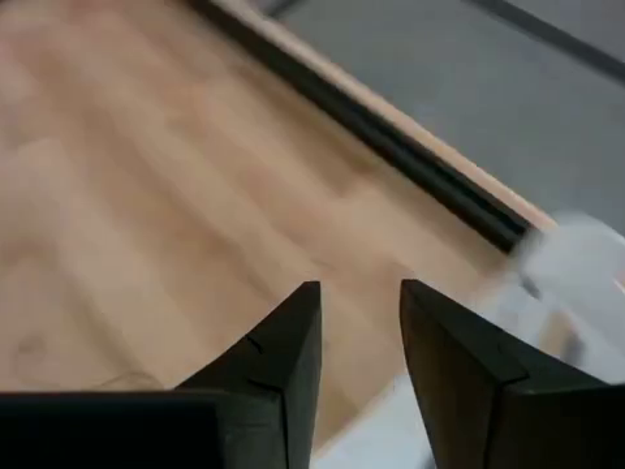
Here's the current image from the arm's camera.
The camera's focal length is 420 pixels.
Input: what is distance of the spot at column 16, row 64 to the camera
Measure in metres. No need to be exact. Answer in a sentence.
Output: From the lens, the spot at column 16, row 64 is about 0.43 metres away.
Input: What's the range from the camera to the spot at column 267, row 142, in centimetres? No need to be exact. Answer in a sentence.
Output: The depth of the spot at column 267, row 142 is 35 centimetres.
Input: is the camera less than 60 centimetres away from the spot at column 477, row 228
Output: yes
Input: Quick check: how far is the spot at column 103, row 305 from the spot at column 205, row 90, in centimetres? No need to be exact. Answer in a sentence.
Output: The actual distance between the spot at column 103, row 305 and the spot at column 205, row 90 is close to 20 centimetres.
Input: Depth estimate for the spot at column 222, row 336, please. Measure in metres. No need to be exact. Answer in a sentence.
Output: Seen from the camera, the spot at column 222, row 336 lies at a depth of 0.29 metres.
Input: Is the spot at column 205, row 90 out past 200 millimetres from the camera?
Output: yes
